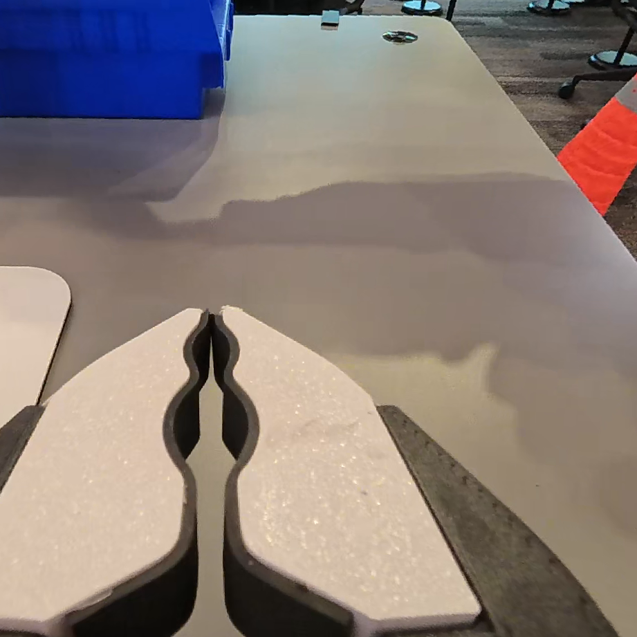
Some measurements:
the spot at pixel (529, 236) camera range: 358mm
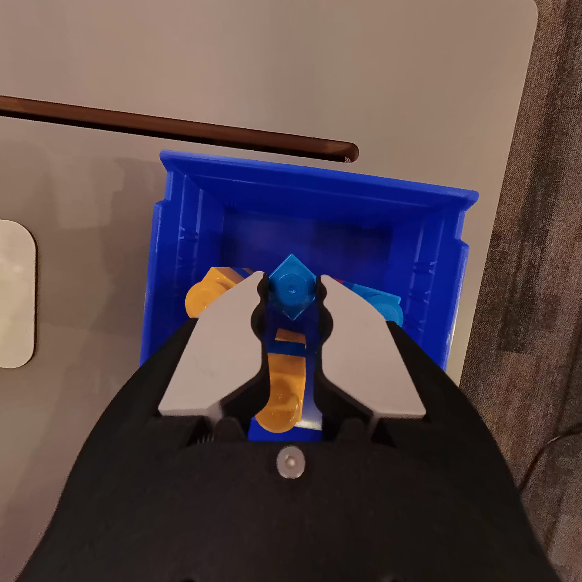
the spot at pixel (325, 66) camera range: 249mm
